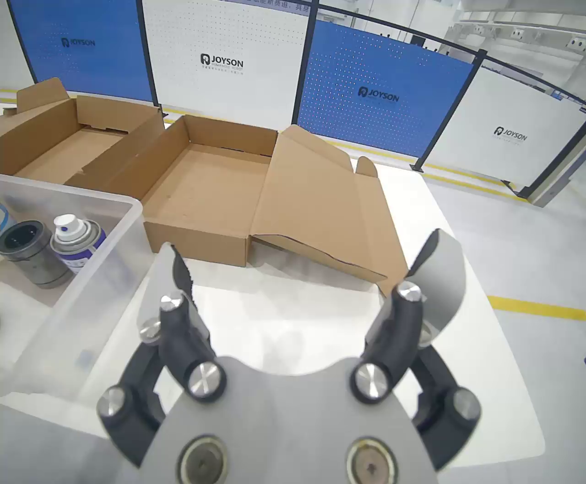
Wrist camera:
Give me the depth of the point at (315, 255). 28cm.
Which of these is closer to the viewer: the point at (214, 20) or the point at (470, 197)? The point at (214, 20).
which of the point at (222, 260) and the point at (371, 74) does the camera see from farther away The point at (371, 74).
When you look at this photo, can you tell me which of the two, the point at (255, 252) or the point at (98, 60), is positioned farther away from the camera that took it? The point at (98, 60).
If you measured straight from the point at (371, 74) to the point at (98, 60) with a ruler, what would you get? 269cm.
